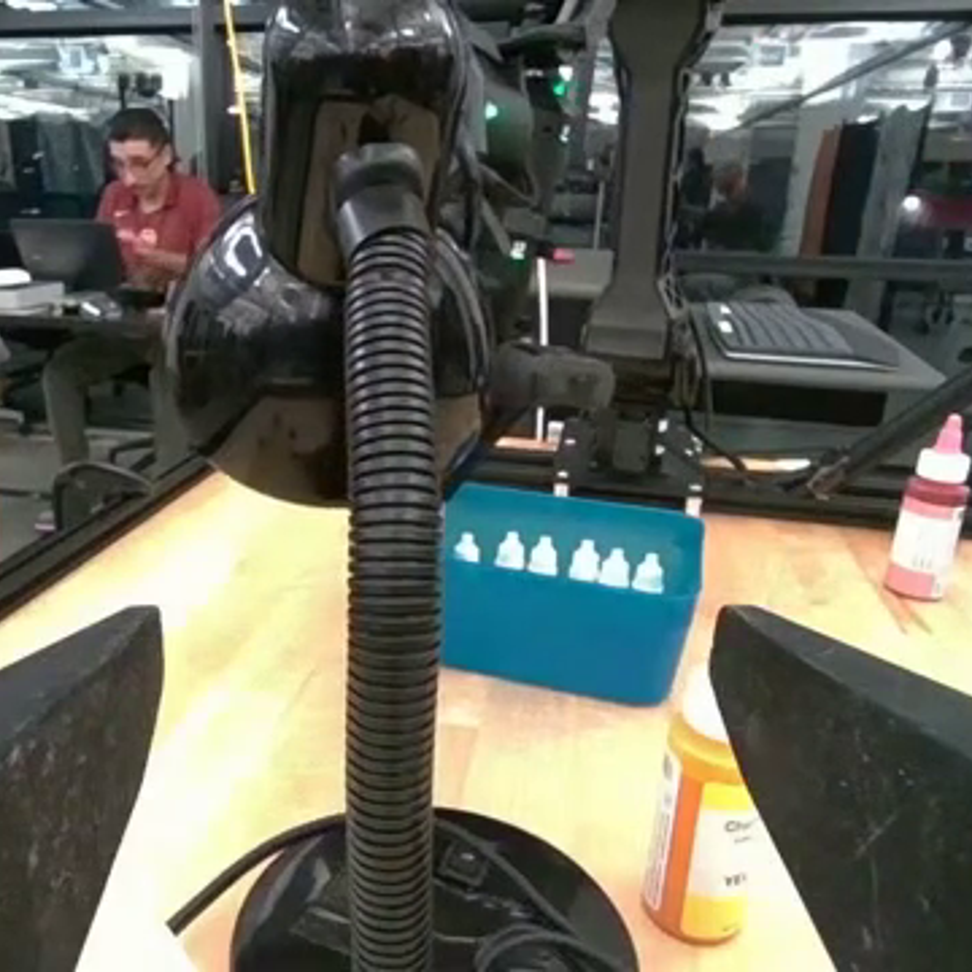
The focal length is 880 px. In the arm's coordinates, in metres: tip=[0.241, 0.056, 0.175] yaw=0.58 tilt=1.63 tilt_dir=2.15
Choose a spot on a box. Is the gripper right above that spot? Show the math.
Box: pixel (565, 608)
Going straight down, the gripper lands: below the image
Error right in the image ≈ 0.094 m
Error up in the image ≈ 0.306 m
Image right, in the arm's axes = (cos(yaw), sin(yaw)) = (cos(0.58), sin(0.58)) = (0.836, 0.548)
Image up, in the arm's axes = (-sin(yaw), cos(yaw)) = (-0.548, 0.836)
Move = error right · image right + error up · image up = 0.094 · (0.836, 0.548) + 0.306 · (-0.548, 0.836) = (-0.089, 0.307) m
Target = tip + move = (0.241, 0.056) + (-0.089, 0.307) = (0.152, 0.363) m
Distance to move = √((-0.089)² + 0.307²) = 0.320 m
Lined up (within 0.02 m)? 0.320 ≥ 0.02, so no
